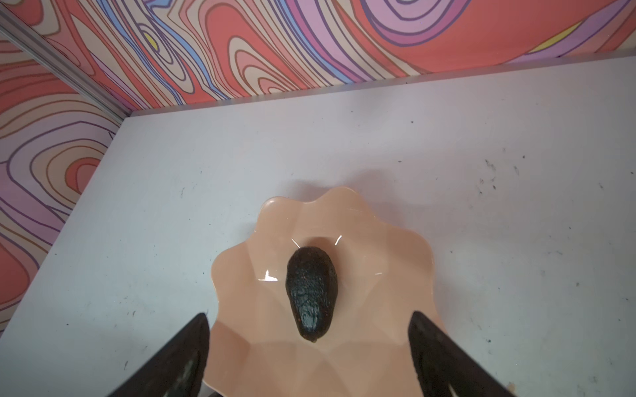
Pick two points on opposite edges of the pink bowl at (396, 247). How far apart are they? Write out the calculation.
Actual size ≈ 23.4 cm
Opposite edges: (216, 291), (433, 291)
Size in the image = 433 - 216 = 217 px
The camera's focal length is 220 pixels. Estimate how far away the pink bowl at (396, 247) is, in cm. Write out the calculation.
Depth = focal length * actual size / size in the image = 220 * 23.4 / 217 = 23.7 cm
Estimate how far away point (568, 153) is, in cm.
26.8
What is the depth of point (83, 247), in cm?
45.0
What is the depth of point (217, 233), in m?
0.37
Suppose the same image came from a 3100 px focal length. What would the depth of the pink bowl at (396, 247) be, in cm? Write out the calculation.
Depth = focal length * actual size / size in the image = 3100 * 23.4 / 217 = 334.3 cm
